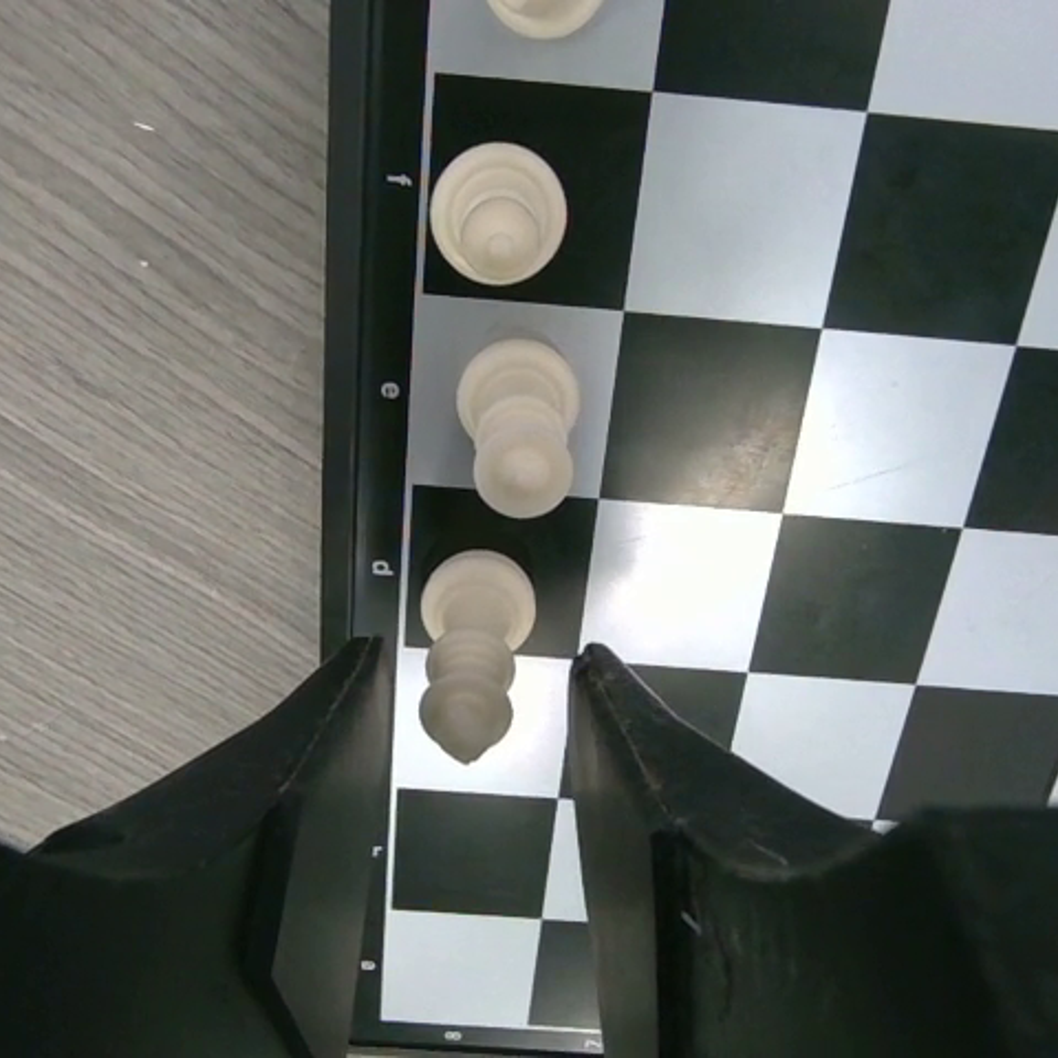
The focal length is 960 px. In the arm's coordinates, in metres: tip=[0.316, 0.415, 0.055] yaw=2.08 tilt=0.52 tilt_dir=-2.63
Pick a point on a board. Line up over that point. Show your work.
Board: at (979, 298)
Going straight down, the gripper lands at: (471, 656)
Error right in the picture ≈ 0.078 m
Error up in the picture ≈ 0.052 m
Picture right, in the arm's axes = (cos(yaw), sin(yaw)) = (cos(2.08), sin(2.08)) = (-0.487, 0.873)
Picture up, in the arm's axes = (-sin(yaw), cos(yaw)) = (-0.873, -0.487)
Move = error right × picture right + error up × picture up = 0.078 × (-0.487, 0.873) + 0.052 × (-0.873, -0.487) = (-0.083, 0.043) m
Goal = tip + move = (0.316, 0.415) + (-0.083, 0.043) = (0.233, 0.458) m
Distance to move = √((-0.083)² + 0.043²) = 0.093 m
Lined up already (within 0.02 m)? 0.093 ≥ 0.02, so no
